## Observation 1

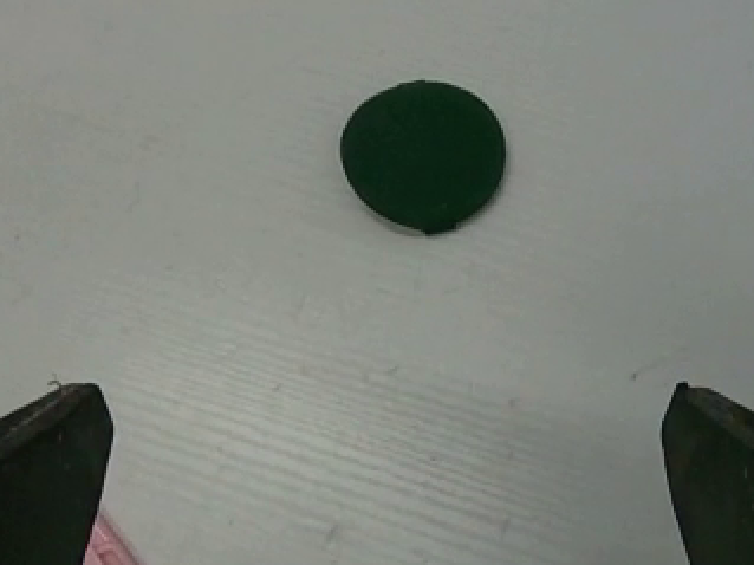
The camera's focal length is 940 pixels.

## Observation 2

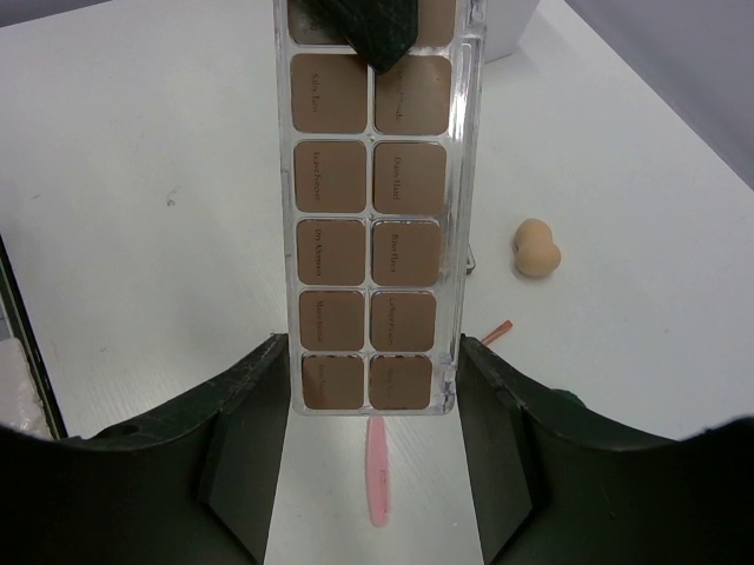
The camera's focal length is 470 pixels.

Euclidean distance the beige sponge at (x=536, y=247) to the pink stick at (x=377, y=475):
23.3 cm
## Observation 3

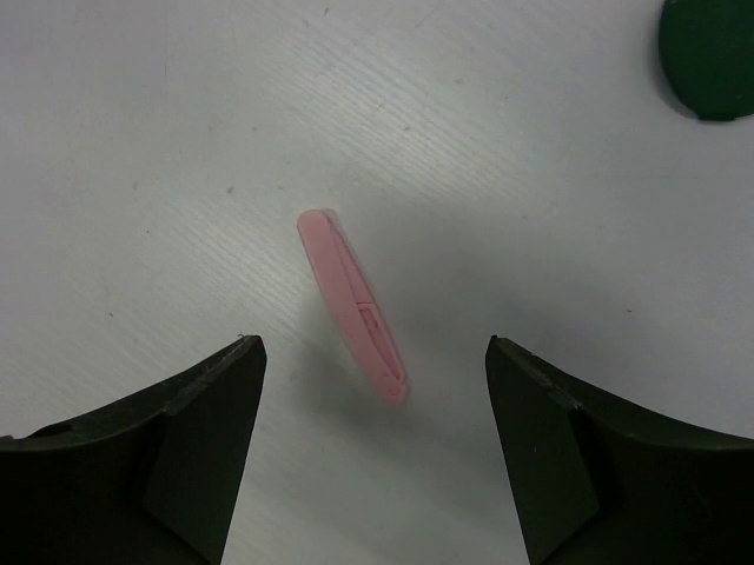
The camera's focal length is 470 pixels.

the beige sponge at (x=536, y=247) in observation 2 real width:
3.9 cm
